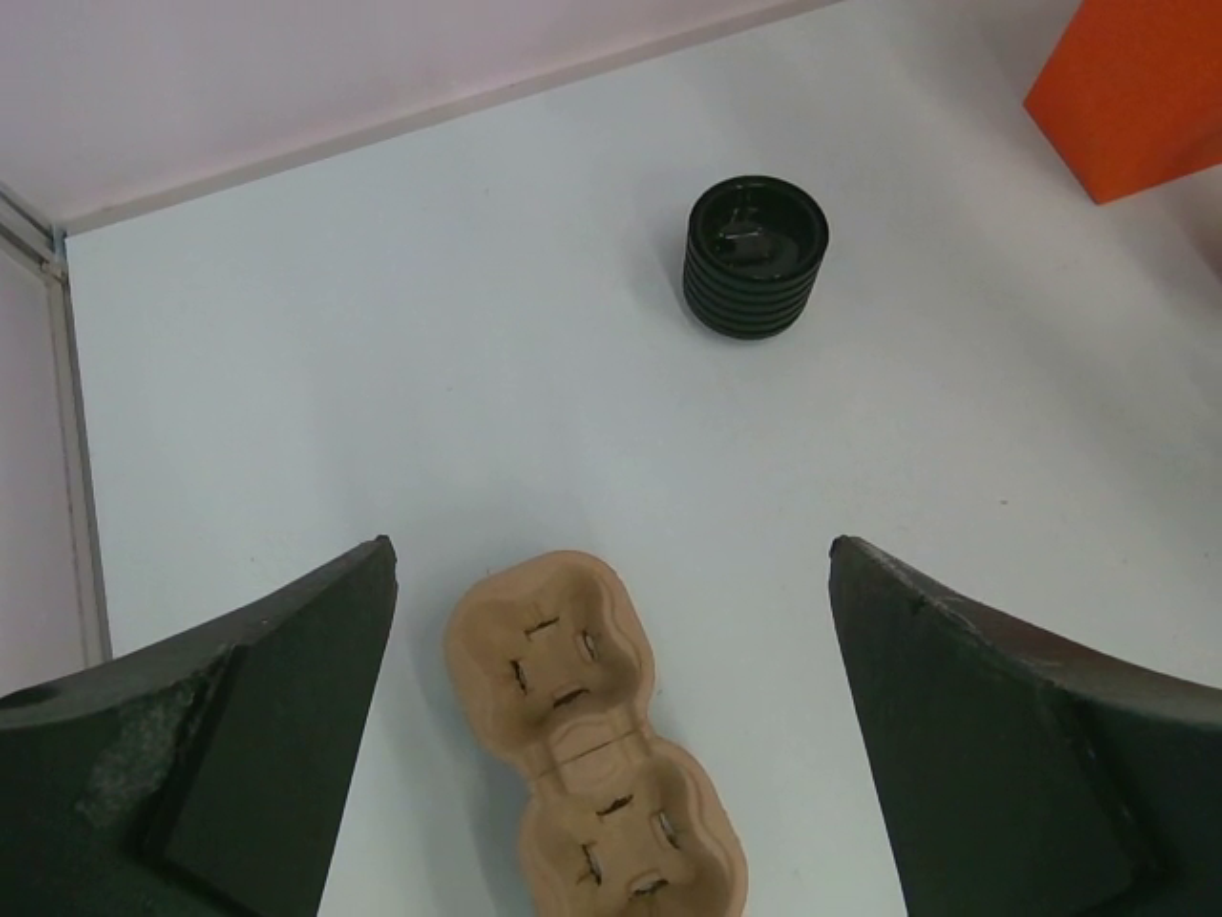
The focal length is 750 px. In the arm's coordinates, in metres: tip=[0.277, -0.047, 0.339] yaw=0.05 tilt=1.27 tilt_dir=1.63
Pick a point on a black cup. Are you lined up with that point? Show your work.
Black cup: pixel (757, 230)
Spot straight below the gripper: (640, 686)
Error right in the picture: about 0.085 m
Error up in the picture: about 0.296 m
Picture right, in the arm's axes = (cos(yaw), sin(yaw)) = (cos(0.05), sin(0.05)) = (0.999, 0.050)
Picture up, in the arm's axes = (-sin(yaw), cos(yaw)) = (-0.050, 0.999)
Move = error right * picture right + error up * picture up = 0.085 * (0.999, 0.050) + 0.296 * (-0.050, 0.999) = (0.070, 0.300) m
New position = tip + move = (0.277, -0.047) + (0.070, 0.300) = (0.347, 0.253) m
Distance to move = sqrt(0.070^2 + 0.300^2) = 0.308 m
Lined up (within 0.02 m)? 0.308 >= 0.02, so no
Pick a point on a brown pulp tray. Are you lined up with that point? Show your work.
Brown pulp tray: pixel (625, 835)
Spot straight below the gripper: (640, 686)
Error right in the picture: about -0.011 m
Error up in the picture: about -0.075 m
Picture right, in the arm's axes = (cos(yaw), sin(yaw)) = (cos(0.05), sin(0.05)) = (0.999, 0.050)
Picture up, in the arm's axes = (-sin(yaw), cos(yaw)) = (-0.050, 0.999)
Move = error right * picture right + error up * picture up = -0.011 * (0.999, 0.050) + (-0.075) * (-0.050, 0.999) = (-0.007, -0.075) m
New position = tip + move = (0.277, -0.047) + (-0.007, -0.075) = (0.270, -0.122) m
Distance to move = sqrt((-0.007)^2 + (-0.075)^2) = 0.075 m
Lined up (within 0.02 m)? 0.075 >= 0.02, so no
